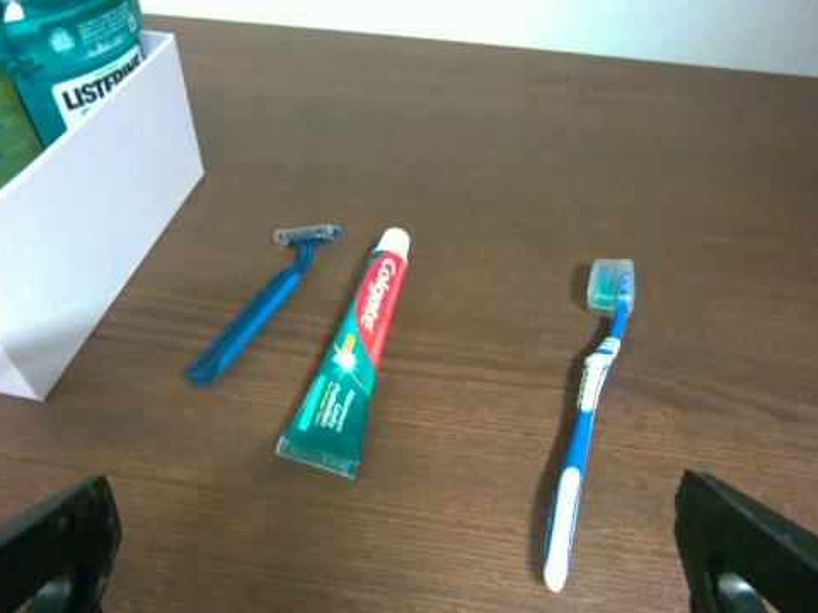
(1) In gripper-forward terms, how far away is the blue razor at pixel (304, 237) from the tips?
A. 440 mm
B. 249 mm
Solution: B
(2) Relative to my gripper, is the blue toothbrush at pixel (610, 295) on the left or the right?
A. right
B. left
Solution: A
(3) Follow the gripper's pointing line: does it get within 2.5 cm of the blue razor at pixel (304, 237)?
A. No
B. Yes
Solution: A
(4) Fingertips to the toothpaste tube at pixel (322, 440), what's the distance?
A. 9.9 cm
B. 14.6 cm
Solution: B
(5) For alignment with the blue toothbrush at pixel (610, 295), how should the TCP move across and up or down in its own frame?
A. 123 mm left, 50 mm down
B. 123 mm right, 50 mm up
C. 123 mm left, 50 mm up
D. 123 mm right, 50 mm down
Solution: D
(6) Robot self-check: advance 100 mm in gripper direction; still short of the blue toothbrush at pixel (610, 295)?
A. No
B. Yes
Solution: B
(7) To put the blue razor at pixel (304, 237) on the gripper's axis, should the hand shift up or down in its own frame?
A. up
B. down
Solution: B
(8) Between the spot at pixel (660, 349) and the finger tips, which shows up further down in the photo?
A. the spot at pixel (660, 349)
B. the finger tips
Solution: B
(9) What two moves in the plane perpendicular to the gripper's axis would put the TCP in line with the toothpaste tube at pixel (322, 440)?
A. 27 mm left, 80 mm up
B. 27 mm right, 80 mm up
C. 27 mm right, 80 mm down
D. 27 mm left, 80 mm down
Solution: D
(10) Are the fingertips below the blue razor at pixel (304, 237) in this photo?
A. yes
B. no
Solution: A
